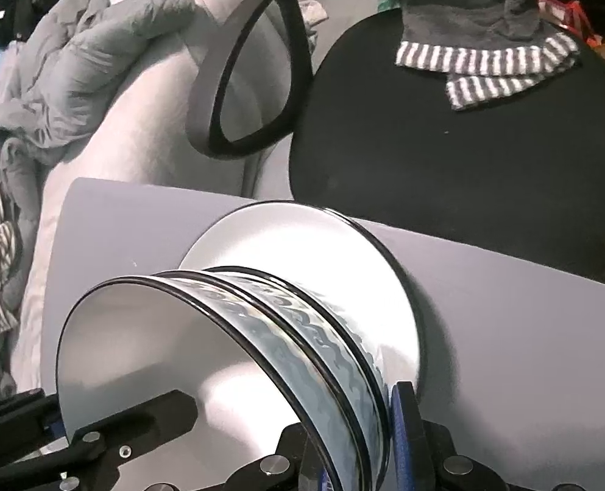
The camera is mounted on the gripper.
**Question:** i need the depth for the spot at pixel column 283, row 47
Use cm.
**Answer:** That's 101.9 cm.

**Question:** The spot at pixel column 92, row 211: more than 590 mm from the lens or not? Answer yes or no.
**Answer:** no

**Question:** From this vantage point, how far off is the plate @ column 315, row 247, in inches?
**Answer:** The plate @ column 315, row 247 sits about 7.4 in away.

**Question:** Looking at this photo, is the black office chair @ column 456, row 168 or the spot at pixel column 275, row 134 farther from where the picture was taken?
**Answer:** My answer is the spot at pixel column 275, row 134.

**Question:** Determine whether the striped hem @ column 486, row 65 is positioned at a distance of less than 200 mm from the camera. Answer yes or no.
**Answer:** no

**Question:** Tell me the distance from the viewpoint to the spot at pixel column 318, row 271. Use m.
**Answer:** About 0.188 m from the camera.

